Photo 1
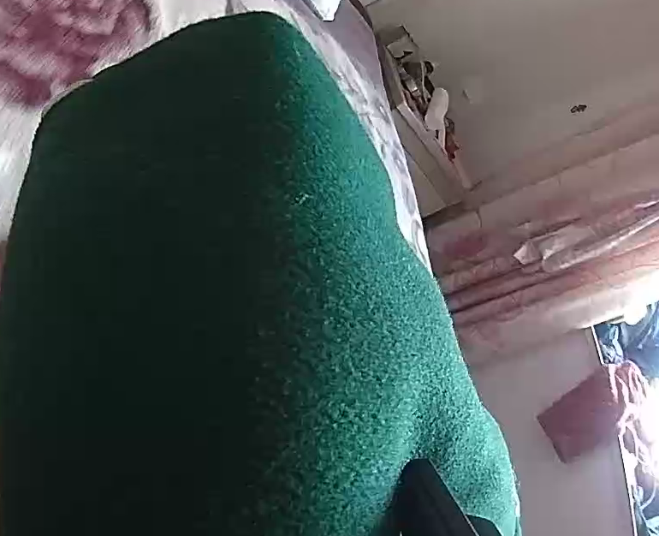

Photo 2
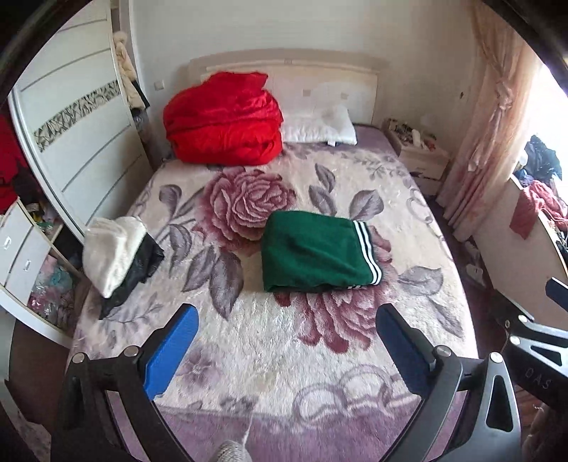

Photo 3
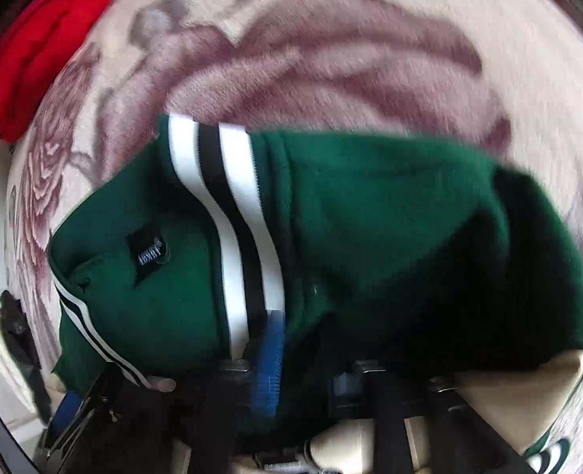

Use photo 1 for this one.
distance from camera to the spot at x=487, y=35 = 1.47 m
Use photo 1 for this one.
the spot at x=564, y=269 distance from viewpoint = 1.37 m
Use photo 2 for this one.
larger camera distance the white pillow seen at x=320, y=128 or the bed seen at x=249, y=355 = the white pillow
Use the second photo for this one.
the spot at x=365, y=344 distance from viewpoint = 0.50 m
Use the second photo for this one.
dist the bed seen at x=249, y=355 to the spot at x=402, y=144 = 1.50 m
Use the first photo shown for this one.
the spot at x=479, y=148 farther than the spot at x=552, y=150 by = 0.26 m
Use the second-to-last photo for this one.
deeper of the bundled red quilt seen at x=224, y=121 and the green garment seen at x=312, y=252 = the bundled red quilt
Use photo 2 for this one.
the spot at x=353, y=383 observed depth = 0.44 m
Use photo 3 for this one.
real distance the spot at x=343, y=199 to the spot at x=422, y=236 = 0.03 m
